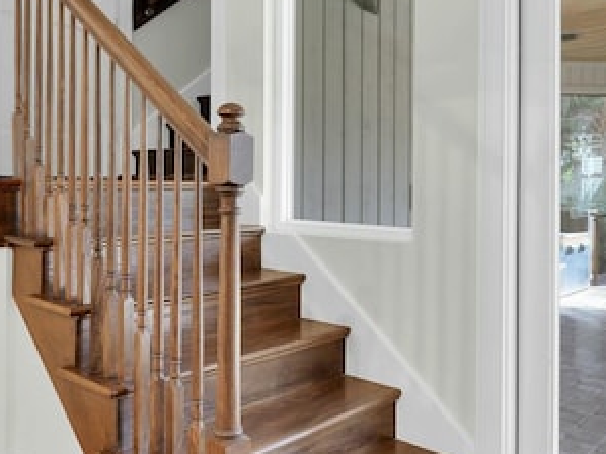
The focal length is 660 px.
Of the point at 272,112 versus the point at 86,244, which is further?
the point at 272,112

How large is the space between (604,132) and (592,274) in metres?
0.45

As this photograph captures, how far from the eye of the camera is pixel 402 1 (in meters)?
2.49

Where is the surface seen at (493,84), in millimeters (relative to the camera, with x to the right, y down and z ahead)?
(612, -460, 2065)

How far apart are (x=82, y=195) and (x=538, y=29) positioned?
1.56 metres

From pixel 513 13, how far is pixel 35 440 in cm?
218

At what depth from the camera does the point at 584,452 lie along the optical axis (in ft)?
6.80

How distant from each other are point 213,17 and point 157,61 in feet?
2.95

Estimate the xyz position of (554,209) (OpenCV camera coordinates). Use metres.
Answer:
(0.80, -0.06, 2.06)

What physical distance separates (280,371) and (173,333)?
2.38 ft

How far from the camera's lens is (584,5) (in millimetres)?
1992

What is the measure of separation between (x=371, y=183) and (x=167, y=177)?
122cm

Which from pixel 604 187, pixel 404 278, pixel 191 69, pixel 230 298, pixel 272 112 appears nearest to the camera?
pixel 230 298

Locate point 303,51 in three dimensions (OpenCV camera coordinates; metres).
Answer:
(0.00, -0.78, 2.85)

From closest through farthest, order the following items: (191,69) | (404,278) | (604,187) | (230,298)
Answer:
(230,298) → (604,187) → (404,278) → (191,69)

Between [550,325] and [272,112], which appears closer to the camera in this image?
[550,325]

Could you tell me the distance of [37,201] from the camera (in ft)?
7.62

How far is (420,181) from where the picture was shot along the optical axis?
7.66 ft

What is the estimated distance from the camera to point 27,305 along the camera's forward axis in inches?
90.6

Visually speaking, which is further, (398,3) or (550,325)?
(398,3)

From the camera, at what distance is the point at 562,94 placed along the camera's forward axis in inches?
80.0

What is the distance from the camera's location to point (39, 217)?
232cm

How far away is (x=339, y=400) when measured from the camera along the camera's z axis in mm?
2301
